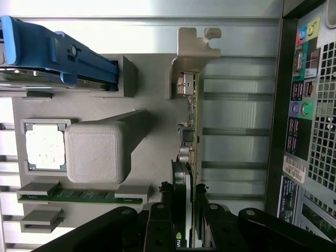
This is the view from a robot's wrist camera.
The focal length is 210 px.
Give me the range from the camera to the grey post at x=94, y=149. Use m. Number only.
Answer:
0.093
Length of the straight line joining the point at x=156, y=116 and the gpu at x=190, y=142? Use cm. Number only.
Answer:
9.3
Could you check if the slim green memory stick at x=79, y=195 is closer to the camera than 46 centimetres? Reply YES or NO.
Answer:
YES
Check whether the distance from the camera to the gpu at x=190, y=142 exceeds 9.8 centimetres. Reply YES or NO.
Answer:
YES
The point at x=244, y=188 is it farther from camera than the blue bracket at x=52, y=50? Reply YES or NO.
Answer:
YES
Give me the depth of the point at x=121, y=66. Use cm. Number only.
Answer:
18.6
